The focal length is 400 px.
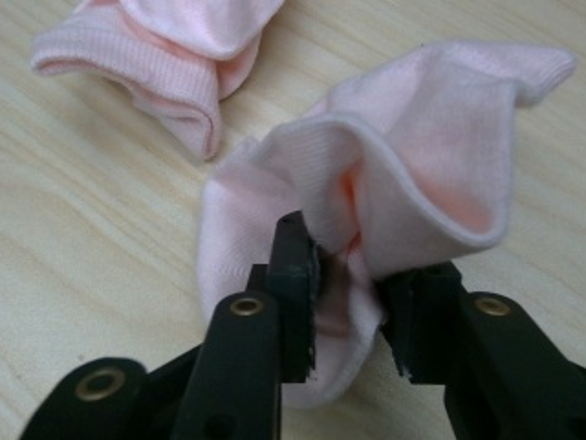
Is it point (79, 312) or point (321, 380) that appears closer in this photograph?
point (321, 380)

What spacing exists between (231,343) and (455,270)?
43 mm

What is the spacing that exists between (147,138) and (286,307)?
8.7 cm

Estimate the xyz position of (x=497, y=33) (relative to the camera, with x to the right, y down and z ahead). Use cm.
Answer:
(7.7, -7.0, 14.5)

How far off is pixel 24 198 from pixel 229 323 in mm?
98

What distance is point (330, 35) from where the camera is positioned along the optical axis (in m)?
0.15

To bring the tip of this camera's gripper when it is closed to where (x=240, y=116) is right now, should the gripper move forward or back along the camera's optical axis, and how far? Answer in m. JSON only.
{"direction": "forward", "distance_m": 0.023}

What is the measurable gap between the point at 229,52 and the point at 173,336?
0.09m

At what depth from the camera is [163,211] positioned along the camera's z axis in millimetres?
124

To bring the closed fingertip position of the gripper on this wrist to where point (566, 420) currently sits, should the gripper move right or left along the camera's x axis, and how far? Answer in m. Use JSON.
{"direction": "right", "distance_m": 0.018}

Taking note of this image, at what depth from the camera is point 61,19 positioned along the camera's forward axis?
15.1cm

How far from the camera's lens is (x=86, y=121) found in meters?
0.14

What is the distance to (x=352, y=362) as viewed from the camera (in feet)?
0.27

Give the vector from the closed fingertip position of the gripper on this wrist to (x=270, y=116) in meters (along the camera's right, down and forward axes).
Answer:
(-0.021, -0.041, 0.023)

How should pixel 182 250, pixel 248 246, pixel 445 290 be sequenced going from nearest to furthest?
pixel 445 290, pixel 248 246, pixel 182 250

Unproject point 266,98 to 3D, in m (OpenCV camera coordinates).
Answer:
(-0.009, -0.042, 0.137)

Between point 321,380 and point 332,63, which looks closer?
point 321,380

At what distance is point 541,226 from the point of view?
0.391ft

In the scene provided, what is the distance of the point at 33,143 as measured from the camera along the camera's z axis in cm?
13.3

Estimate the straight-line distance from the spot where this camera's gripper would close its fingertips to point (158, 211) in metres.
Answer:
0.06

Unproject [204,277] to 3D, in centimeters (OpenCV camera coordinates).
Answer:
(-2.3, 1.5, 10.5)

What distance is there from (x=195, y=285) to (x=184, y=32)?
2.96 inches

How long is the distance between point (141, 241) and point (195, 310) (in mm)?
28

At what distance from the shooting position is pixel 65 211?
0.409 ft

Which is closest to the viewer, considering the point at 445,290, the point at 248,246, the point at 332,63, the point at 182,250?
the point at 445,290

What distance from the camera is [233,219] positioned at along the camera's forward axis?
9.8 centimetres

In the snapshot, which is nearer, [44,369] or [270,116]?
[44,369]
